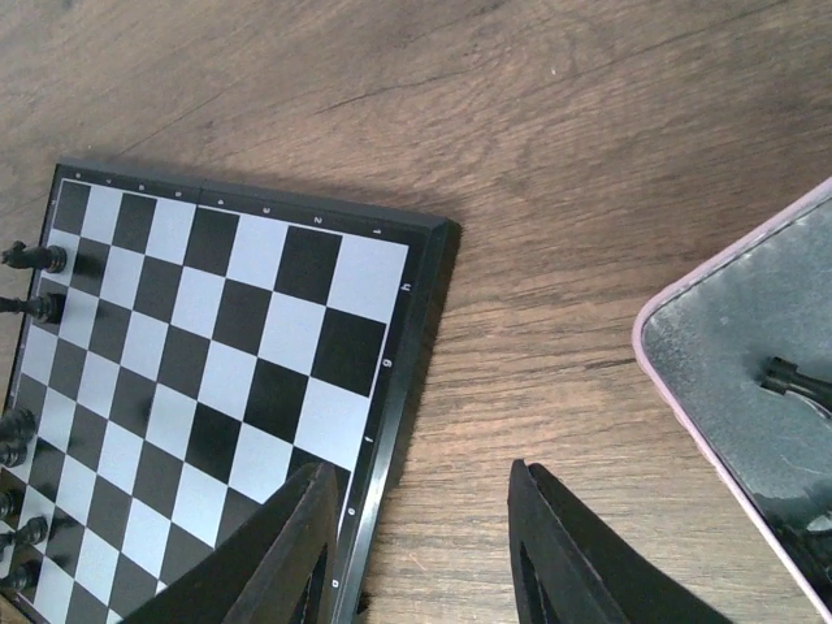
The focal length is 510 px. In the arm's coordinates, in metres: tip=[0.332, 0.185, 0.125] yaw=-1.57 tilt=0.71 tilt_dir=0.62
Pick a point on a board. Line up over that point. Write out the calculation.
Board: pixel (241, 338)
Spot straight below the gripper: (551, 433)
Gap right in the image ~ -0.141 m
Gap up in the image ~ 0.039 m
Image right, in the arm's axes = (cos(yaw), sin(yaw)) = (cos(-1.57), sin(-1.57)) = (0.001, -1.000)
Image up, in the arm's axes = (-sin(yaw), cos(yaw)) = (1.000, 0.001)
Move = gap right * image right + gap up * image up = -0.141 * (0.001, -1.000) + 0.039 * (1.000, 0.001) = (0.039, 0.141) m
Target = tip + move = (0.332, 0.185) + (0.039, 0.141) = (0.371, 0.326) m
Distance to move = sqrt(0.039**2 + 0.141**2) = 0.146 m
Lined up already (within 0.02 m)? 0.146 >= 0.02, so no
